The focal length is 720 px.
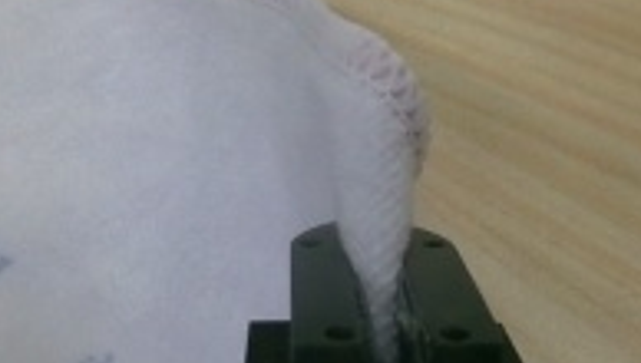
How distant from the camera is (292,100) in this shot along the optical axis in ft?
0.47

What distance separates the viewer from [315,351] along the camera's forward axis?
0.243ft

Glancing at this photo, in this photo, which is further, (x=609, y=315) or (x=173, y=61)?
(x=173, y=61)

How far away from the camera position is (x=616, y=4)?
0.15 m

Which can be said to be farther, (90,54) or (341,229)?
(90,54)

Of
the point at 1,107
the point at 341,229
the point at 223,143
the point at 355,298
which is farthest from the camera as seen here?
the point at 1,107

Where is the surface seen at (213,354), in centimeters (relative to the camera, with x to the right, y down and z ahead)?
(-1.7, 2.8, 11.3)

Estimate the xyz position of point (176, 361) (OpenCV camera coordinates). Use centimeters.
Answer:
(-2.3, 2.9, 11.4)

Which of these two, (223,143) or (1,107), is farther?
(1,107)

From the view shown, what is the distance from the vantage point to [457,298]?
0.08 meters

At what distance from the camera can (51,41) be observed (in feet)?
0.59

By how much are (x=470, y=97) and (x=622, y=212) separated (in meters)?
0.04

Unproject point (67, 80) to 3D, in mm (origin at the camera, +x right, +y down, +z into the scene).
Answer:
(-60, -24, 171)

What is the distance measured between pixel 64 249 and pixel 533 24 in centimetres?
10.5

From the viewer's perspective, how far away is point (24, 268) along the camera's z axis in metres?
0.14

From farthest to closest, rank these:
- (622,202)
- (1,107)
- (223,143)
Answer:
(1,107) → (223,143) → (622,202)

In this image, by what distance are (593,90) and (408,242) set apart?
6.2 centimetres

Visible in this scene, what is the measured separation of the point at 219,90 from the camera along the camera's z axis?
158mm

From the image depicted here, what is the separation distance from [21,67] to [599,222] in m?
0.14

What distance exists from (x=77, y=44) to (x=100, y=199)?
4.9 cm

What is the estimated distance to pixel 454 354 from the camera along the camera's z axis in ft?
0.24

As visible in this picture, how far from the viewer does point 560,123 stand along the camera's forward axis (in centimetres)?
13.7

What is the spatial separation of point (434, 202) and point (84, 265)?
0.07 metres
